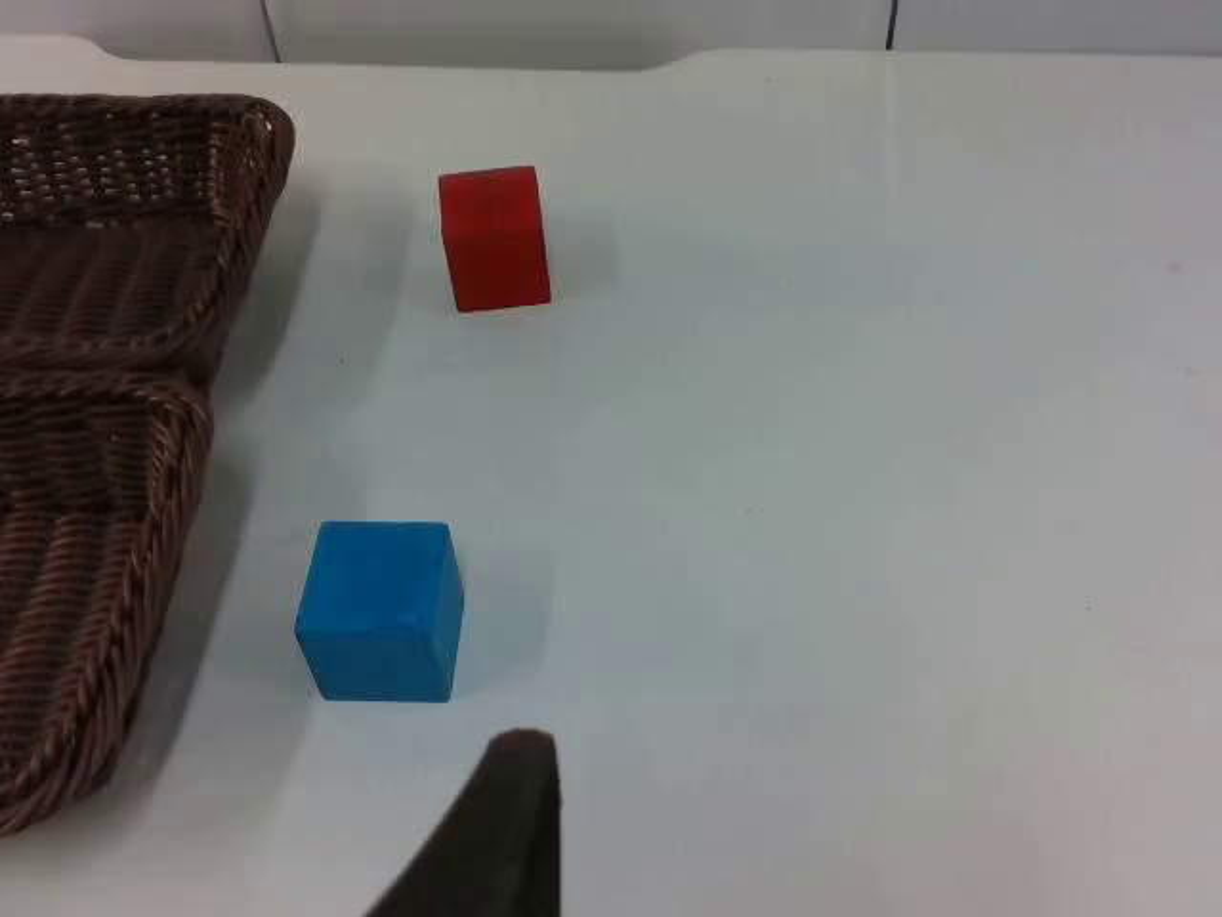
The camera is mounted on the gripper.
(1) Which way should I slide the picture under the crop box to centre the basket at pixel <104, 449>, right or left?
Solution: right
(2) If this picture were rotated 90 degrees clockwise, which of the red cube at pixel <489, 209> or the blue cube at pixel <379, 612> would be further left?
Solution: the blue cube
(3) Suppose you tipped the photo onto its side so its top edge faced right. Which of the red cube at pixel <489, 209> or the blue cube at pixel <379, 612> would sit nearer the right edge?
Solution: the red cube
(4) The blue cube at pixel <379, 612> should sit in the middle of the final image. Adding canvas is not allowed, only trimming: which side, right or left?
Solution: right
